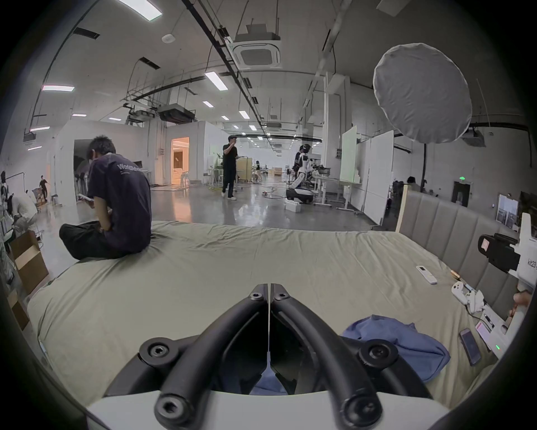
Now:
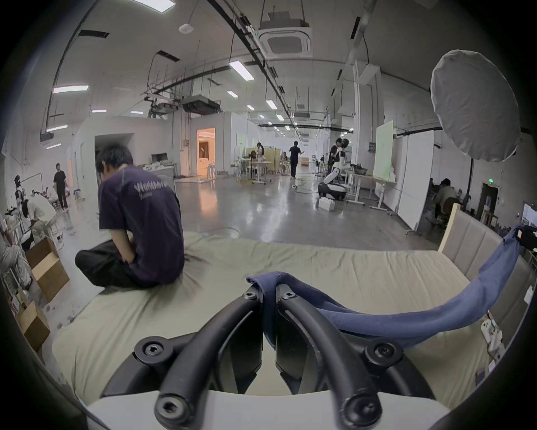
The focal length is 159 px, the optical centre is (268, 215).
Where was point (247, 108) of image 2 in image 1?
[221, 119]
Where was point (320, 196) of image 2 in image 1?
[288, 199]
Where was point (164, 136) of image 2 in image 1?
[140, 144]
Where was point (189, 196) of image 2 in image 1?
[162, 203]
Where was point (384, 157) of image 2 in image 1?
[349, 161]
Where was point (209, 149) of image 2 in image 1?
[183, 158]
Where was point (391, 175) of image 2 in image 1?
[355, 177]
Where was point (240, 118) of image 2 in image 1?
[214, 128]
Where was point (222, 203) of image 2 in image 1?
[195, 209]
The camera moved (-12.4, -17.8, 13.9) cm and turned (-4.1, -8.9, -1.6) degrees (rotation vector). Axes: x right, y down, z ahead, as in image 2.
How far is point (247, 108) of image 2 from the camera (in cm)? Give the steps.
Match in image 1: (221, 119)
Lens distortion: too large to triangulate
Estimated depth ≈ 640.7 cm
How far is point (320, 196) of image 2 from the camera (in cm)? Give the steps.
Match in image 1: (288, 199)
Lens distortion: small
Corrected for the turn = (288, 199) rotated by (4.1, 8.9, 1.6) degrees = (315, 188)
Disparity in y = 188 − 196 = -8 px, too small to triangulate
Estimated depth ≈ 379.0 cm
